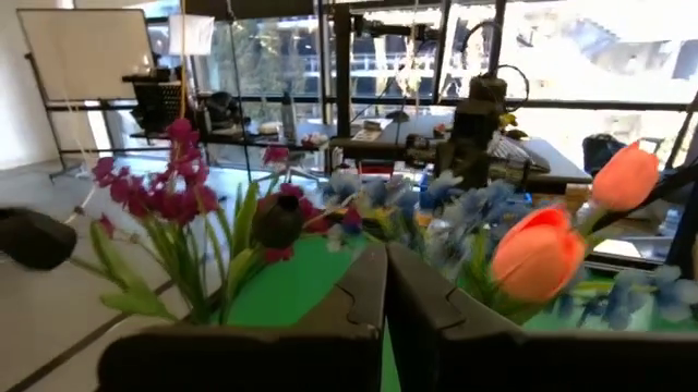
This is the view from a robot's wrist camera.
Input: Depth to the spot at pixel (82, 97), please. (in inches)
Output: About 141.9 inches.
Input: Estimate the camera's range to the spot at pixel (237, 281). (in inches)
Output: About 12.4 inches.
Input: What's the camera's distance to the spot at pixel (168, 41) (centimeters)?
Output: About 357.1 centimeters.
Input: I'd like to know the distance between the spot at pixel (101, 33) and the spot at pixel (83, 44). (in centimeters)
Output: About 21.7 centimeters.
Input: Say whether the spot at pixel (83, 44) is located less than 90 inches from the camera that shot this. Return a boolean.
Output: False
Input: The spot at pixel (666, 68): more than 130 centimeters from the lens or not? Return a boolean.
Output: True
